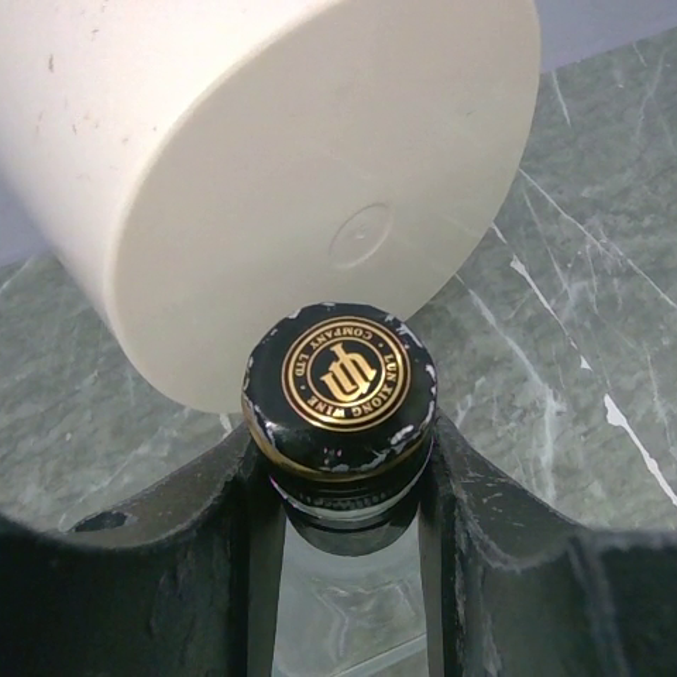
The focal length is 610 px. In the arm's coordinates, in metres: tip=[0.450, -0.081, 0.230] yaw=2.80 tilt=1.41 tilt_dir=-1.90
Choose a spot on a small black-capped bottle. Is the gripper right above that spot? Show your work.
Small black-capped bottle: pixel (342, 366)
Where the gripper would land: (399, 570)
Error right in the picture ~ 0.004 m
Error up in the picture ~ -0.018 m (measured parallel to the ground, though from here the point appears above the landing spot)
Picture right, in the arm's axes = (cos(yaw), sin(yaw)) = (cos(2.80), sin(2.80)) = (-0.942, 0.335)
Picture up, in the arm's axes = (-sin(yaw), cos(yaw)) = (-0.335, -0.942)
Move = error right * picture right + error up * picture up = 0.004 * (-0.942, 0.335) + (-0.018) * (-0.335, -0.942) = (0.002, 0.018) m
Goal = tip + move = (0.450, -0.081) + (0.002, 0.018) = (0.452, -0.063) m
Distance to move = sqrt(0.002**2 + 0.018**2) = 0.018 m
Lined up (within 0.02 m)? 0.018 < 0.02, so yes
